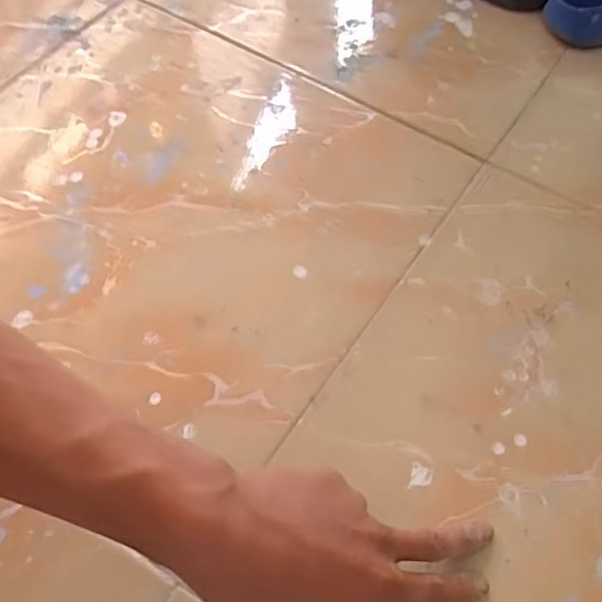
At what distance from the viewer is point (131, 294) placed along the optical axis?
19.07 inches

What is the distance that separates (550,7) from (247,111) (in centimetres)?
31.2

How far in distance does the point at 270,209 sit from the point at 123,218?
114 millimetres

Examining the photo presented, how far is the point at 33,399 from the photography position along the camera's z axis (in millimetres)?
256

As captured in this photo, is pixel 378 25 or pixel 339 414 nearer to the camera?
pixel 339 414

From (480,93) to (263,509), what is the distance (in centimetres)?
44.3

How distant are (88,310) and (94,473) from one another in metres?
0.241

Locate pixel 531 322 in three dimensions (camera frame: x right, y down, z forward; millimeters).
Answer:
(167, 16, 447)

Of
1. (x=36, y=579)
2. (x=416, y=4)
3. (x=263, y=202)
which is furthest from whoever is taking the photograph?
(x=416, y=4)

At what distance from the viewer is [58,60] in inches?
24.57

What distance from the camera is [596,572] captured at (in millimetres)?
357

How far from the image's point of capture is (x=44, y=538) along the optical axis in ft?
1.295

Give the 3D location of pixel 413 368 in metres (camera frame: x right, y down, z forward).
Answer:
(0.080, 0.048, 0.441)

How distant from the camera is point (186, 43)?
24.78 inches

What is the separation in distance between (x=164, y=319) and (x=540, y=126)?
1.188 feet

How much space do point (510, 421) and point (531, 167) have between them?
235 mm

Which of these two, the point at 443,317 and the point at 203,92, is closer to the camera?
the point at 443,317

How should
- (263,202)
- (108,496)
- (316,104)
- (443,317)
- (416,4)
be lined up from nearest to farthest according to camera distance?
1. (108,496)
2. (443,317)
3. (263,202)
4. (316,104)
5. (416,4)

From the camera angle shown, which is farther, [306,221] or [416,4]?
[416,4]

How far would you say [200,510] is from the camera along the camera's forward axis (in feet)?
0.862

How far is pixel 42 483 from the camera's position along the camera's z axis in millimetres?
255

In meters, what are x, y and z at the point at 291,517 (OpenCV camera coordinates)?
(-0.004, 0.100, 0.290)

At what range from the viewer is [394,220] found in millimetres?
504
